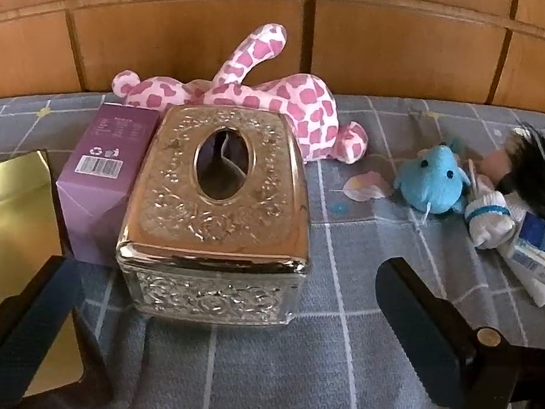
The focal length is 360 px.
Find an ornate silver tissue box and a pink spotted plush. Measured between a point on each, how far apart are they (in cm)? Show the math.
Ornate silver tissue box: at (221, 207), depth: about 22.8 cm
Pink spotted plush: at (270, 97), depth: about 33.6 cm
Difference across the image: about 9.9 cm
Depth difference = 33.6 - 22.8 = 10.8 cm
Distance = sqrt(difference across the image^2 + depth difference^2) = sqrt(9.9^2 + 10.8^2) = 14.7 cm
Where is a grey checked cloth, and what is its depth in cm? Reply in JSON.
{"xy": [241, 399], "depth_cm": 21.4}
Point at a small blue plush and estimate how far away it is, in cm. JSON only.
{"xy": [433, 181], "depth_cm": 33.6}
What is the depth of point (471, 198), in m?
0.343
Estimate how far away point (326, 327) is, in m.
0.263
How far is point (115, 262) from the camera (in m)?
0.304
